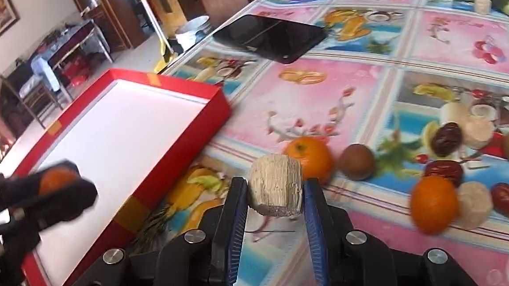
To grasp the fruit at x=356, y=162, what opening width is needed in centimeters? Reply in plain English. Something like 2.4 cm.
What's the depth to the brown date at x=449, y=170 in centimeters? Reply in plain English. The brown date at x=449, y=170 sits about 13.6 cm away.
Which is the far one, the fruit at x=356, y=162 or the orange at x=432, y=200? Reply in plain English. The fruit.
